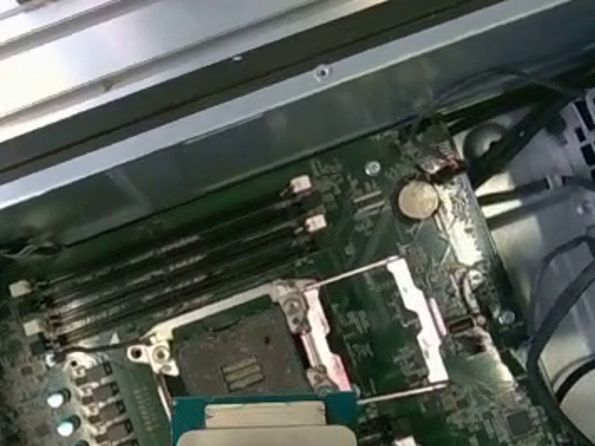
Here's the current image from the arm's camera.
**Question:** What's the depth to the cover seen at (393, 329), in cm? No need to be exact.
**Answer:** In camera coordinates, the cover seen at (393, 329) has a depth of 34 cm.

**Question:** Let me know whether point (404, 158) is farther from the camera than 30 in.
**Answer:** nope

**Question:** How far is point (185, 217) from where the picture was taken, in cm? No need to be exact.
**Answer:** The estimated depth of point (185, 217) from the camera is 34 cm.

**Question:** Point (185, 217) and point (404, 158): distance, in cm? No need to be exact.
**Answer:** Between point (185, 217) and point (404, 158), the distance is 12 cm.

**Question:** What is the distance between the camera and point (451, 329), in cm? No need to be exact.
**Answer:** The depth of point (451, 329) is 33 cm.

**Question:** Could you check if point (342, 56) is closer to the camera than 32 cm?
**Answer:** yep

